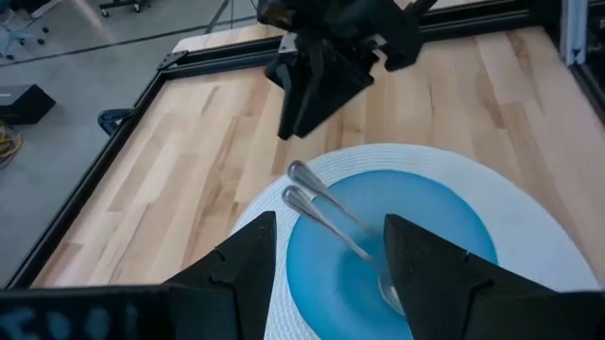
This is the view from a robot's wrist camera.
[INFO] the slim metal utensil handle located at (295, 197) left/right of gripper: Left
[INFO] the slim metal utensil handle located at (295, 197) approach depth from the fingertips: 18.1 cm
